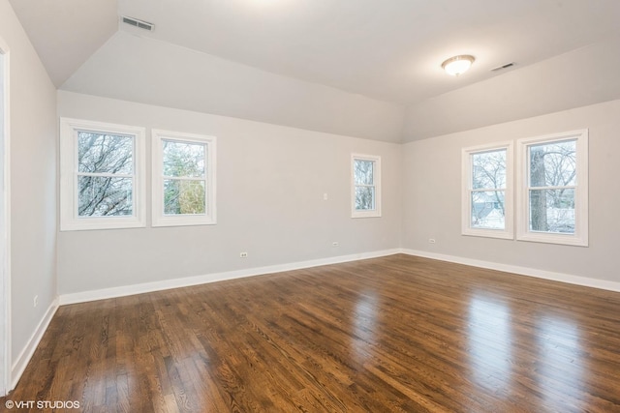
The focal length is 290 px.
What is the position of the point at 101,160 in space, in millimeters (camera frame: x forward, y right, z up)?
(3871, -2763, 615)

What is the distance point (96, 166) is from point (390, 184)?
5583 mm

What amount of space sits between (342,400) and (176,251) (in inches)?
131

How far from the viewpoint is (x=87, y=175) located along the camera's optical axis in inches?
148

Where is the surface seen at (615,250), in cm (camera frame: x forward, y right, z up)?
(411, 429, -61)

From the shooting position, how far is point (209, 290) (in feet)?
13.5

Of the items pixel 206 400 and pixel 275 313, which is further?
pixel 275 313

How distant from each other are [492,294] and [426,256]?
2.60m

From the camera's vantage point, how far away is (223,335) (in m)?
2.73

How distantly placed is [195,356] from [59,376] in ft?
2.94

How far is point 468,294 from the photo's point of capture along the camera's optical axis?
153 inches

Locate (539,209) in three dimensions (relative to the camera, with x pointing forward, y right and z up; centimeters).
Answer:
(491, 385, -5)

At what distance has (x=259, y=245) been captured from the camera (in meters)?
5.03

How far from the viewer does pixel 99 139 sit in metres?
3.85

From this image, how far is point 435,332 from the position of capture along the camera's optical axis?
2762 mm

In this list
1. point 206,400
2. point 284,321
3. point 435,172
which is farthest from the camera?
point 435,172

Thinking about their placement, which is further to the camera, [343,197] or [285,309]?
[343,197]

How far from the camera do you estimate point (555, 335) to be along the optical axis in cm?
269

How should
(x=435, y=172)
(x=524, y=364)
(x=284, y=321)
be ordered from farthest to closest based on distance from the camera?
(x=435, y=172) > (x=284, y=321) > (x=524, y=364)

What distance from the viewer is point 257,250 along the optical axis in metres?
5.01

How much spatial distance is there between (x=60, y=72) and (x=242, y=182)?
8.36 ft

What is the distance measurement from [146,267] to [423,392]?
3721 millimetres
